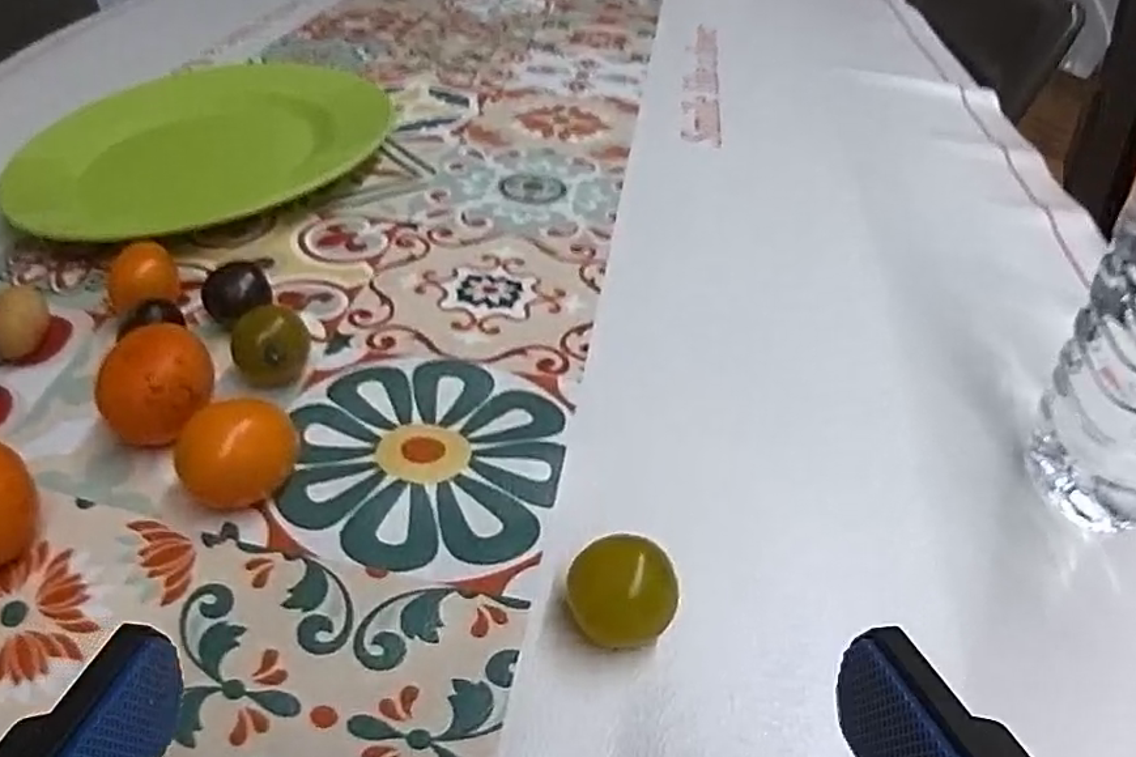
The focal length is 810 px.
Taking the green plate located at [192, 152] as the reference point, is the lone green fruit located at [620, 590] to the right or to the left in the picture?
Right
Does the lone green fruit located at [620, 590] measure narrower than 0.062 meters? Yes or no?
Yes
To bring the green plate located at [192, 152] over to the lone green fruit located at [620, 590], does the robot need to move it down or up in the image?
Down
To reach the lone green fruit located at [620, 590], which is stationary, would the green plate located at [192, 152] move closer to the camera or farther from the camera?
Closer
